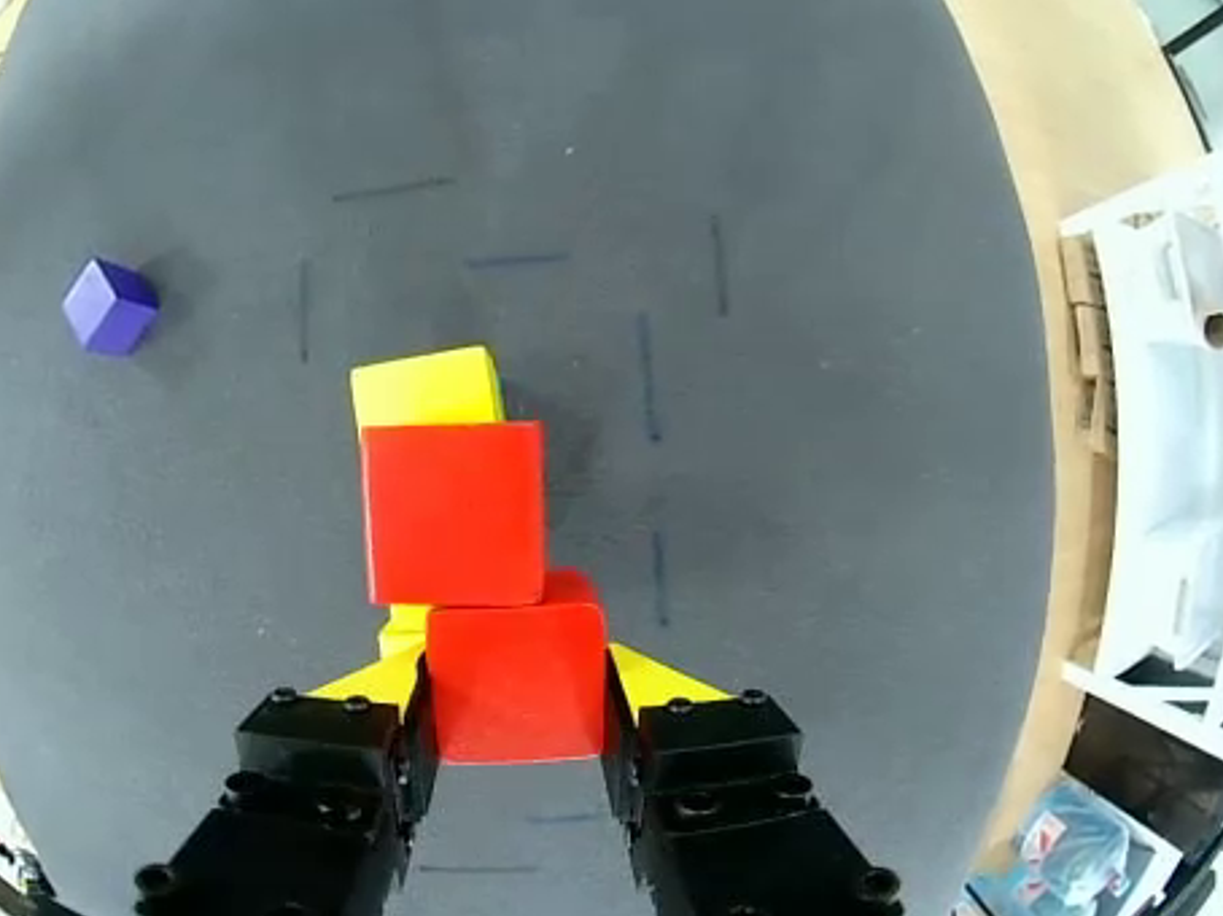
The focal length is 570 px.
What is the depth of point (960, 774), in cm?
20.0
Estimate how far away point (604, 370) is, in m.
0.205
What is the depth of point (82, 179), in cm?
21.2
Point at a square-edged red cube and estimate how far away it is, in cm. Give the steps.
Pixel: (453, 497)
Edges: (451, 427), (457, 605)
Span in pixels = √((457 - 451)² + (605 - 427)²) = 178 px
Real span ≈ 2.9 cm
Depth = focal length × real span / span in pixels = 570 × 2.9 / 178 = 9.3 cm
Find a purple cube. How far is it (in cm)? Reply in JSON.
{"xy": [111, 300], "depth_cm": 18.1}
